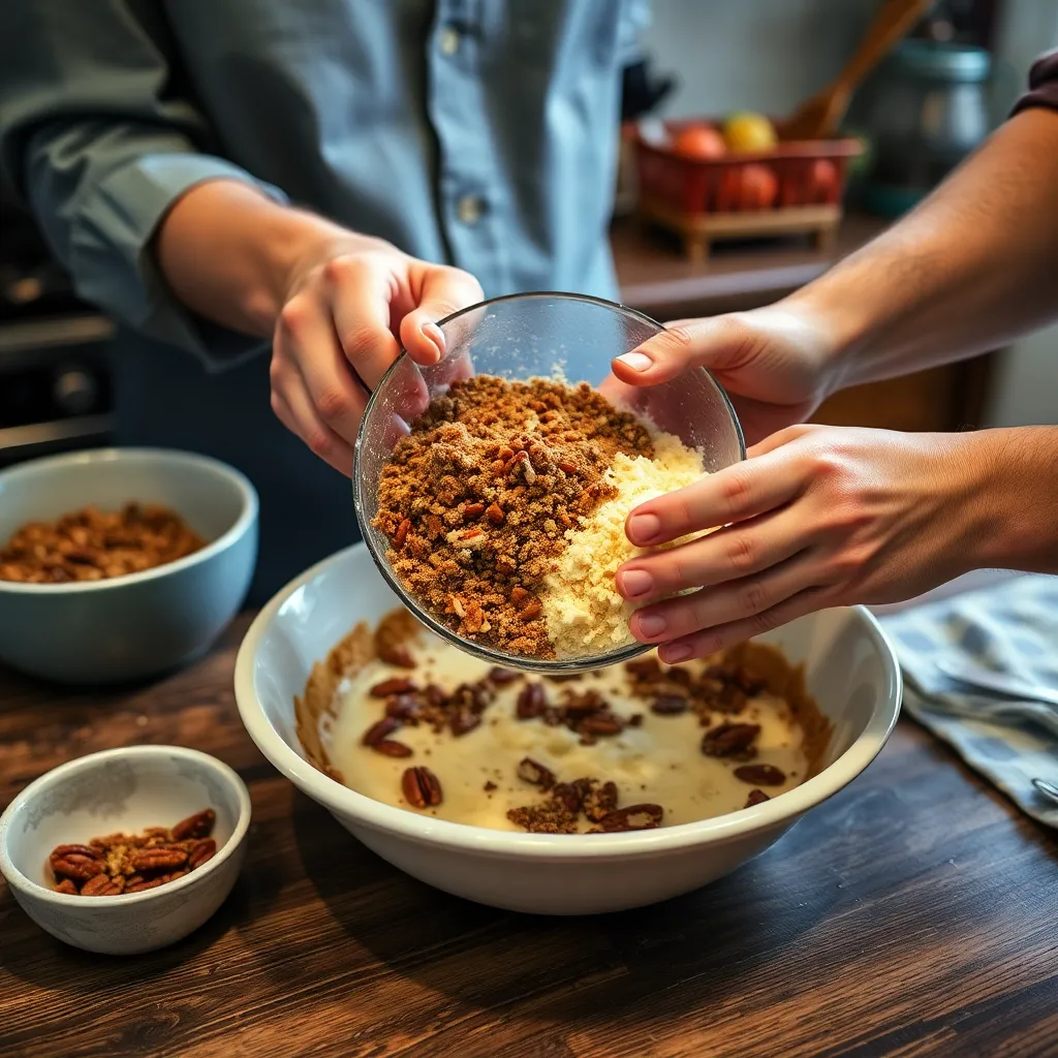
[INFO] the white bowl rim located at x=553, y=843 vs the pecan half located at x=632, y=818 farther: The pecan half.
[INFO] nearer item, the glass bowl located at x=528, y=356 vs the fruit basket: The glass bowl.
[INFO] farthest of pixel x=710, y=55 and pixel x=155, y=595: Pixel x=710, y=55.
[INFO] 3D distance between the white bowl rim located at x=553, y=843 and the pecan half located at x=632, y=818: 12.0 cm.
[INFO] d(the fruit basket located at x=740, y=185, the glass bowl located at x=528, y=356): 83.6 cm.
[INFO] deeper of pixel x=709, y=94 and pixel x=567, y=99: Pixel x=709, y=94.
